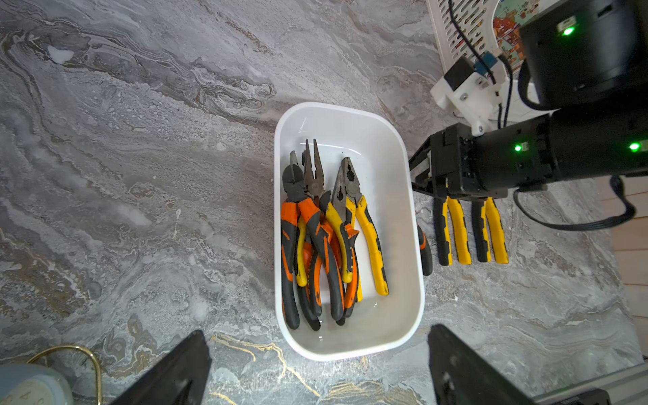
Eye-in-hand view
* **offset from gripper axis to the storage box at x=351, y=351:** 3.0 centimetres to the right / 11.7 centimetres down
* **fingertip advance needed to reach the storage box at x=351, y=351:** 6.8 centimetres
